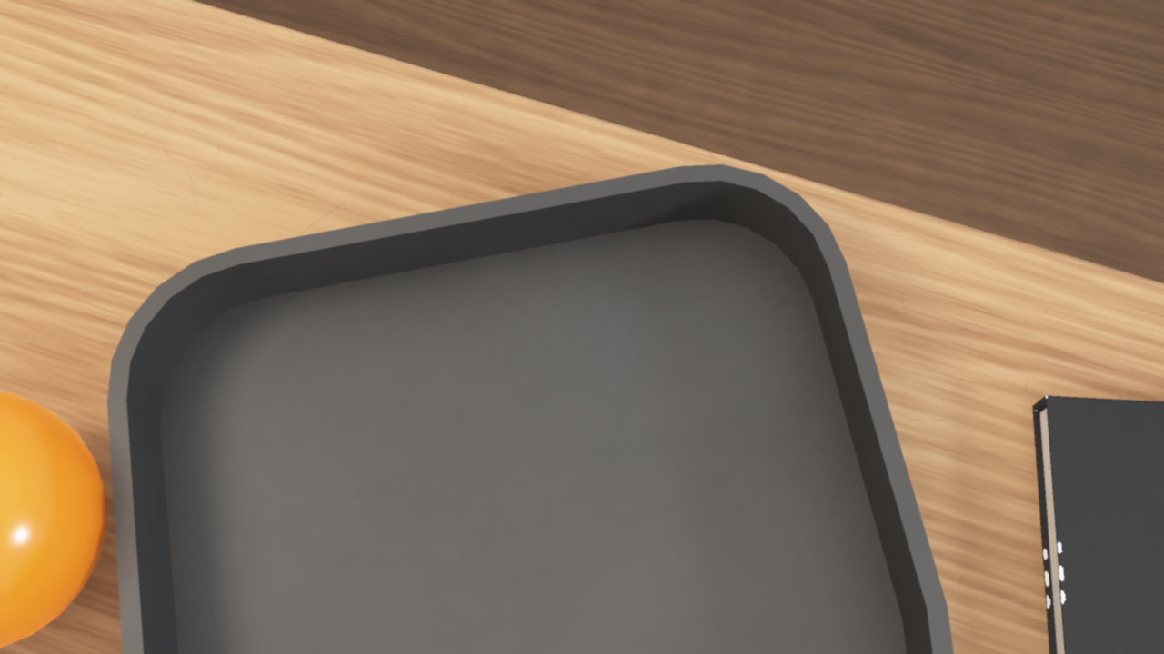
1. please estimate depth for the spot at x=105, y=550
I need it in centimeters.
Approximately 37.7 cm.
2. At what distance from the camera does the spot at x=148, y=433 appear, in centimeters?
Approximately 37.4 cm.
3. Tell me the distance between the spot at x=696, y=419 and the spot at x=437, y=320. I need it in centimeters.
Approximately 9.2 cm.
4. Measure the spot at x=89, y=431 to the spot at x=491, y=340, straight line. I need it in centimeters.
Approximately 13.5 cm.
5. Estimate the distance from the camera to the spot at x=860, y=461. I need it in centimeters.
Approximately 37.6 cm.
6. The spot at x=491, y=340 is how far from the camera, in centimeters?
Approximately 39.5 cm.
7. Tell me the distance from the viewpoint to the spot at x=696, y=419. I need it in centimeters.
Approximately 38.5 cm.
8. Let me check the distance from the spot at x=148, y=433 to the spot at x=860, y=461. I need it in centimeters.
Approximately 22.5 cm.
